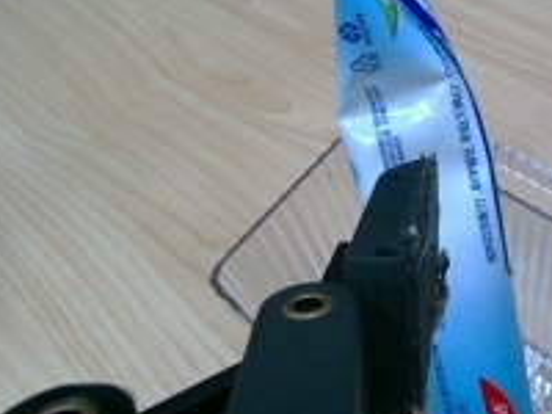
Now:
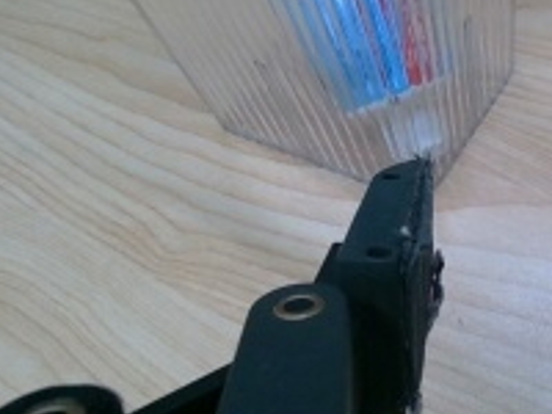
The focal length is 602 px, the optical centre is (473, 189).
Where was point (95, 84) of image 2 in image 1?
[203, 304]
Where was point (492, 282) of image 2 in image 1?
out of view
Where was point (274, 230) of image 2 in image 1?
out of view
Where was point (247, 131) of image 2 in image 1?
out of view
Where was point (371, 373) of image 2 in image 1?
on the gripper
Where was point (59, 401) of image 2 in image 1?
on the gripper
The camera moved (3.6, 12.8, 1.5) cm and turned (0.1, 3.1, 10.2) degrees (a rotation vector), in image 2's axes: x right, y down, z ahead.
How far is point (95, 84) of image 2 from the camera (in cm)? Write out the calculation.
Same point in image 1: (203, 304)
Lens distortion: small
Corrected for the turn = (203, 304) rotated by (-0.1, -3.1, -10.2) degrees = (189, 358)
Shift in y = 358 - 84 = 274 px
Pixels from centre = 358 - 189 = 169 px
Depth = (focal length · move down - pixels from centre · move ahead) / shift = (602 · 12.8 - 169 · 1.5) / 274 = (7705.6 - 253.5) / 274 = 7452.1 / 274 = 27.2 cm
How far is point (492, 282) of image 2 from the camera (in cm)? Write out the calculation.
Same point in image 1: out of view, so can't triangulate
Estimated depth ≈ 19.0 cm
